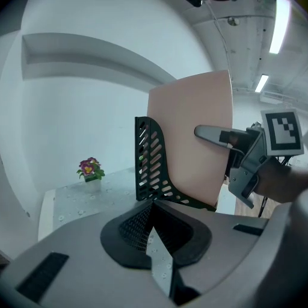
the folder at pixel x=192, y=139 z distance from camera:
0.191 meters.
closer one (the spot at x=96, y=192, the spot at x=211, y=131):
The spot at x=211, y=131.
Euclidean the spot at x=106, y=119–the folder at pixel x=192, y=139:
0.509 meters.
measured depth of the spot at x=201, y=151:
0.181 meters.
the spot at x=237, y=163 distance to camera:
0.128 meters.
